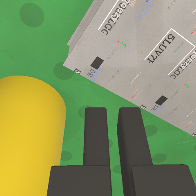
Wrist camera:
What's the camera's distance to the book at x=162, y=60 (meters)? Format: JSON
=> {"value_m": 0.144}
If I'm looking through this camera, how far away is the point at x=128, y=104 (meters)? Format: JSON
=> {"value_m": 0.209}
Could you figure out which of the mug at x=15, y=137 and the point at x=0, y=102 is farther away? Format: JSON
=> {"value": "point at x=0, y=102"}
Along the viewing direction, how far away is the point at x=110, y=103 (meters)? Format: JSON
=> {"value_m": 0.208}
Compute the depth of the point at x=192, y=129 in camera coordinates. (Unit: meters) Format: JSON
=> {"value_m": 0.183}
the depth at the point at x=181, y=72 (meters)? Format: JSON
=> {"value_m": 0.150}
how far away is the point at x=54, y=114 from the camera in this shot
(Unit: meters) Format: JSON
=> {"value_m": 0.175}
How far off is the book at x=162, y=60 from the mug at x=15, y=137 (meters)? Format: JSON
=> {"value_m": 0.105}
